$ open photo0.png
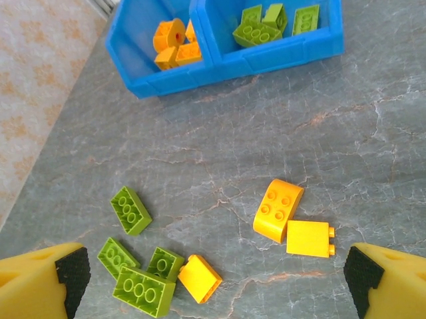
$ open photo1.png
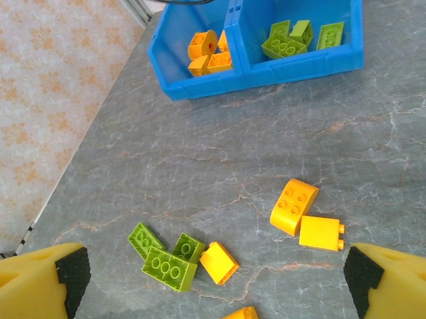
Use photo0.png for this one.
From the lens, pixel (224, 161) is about 339 millimetres away.
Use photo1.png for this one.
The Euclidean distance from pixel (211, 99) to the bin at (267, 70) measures 130 millimetres.
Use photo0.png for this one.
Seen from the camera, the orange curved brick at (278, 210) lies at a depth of 265 millimetres.
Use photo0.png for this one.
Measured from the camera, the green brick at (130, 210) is 347 millimetres away.
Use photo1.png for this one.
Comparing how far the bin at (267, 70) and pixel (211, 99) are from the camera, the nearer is the bin at (267, 70).
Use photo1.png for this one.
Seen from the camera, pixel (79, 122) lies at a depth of 683 millimetres.
